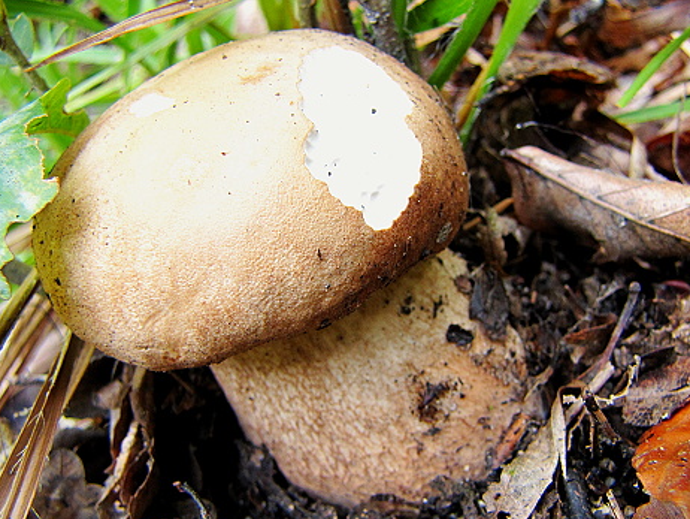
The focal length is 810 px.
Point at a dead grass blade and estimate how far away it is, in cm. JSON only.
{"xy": [208, 3], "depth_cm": 15.0}
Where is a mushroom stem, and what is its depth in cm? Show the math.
Pixel: (383, 394)
Edge pixels: (245, 430), (523, 358)
Span in pixels = √((523 - 245)² + (430 - 358)²) = 287 px
True span ≈ 5.7 cm
Distance = focal length · true span / span in pixels = 810 · 5.7 / 287 = 16.1 cm
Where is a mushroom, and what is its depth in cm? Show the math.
Pixel: (284, 255)
Edge pixels: (127, 97), (486, 470)
Span in pixels = √((486 - 127)² + (470 - 97)²) = 518 px
True span ≈ 8.3 cm
Distance = focal length · true span / span in pixels = 810 · 8.3 / 518 = 13.0 cm
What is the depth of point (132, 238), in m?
0.125
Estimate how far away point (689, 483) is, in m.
0.125
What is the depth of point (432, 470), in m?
0.159
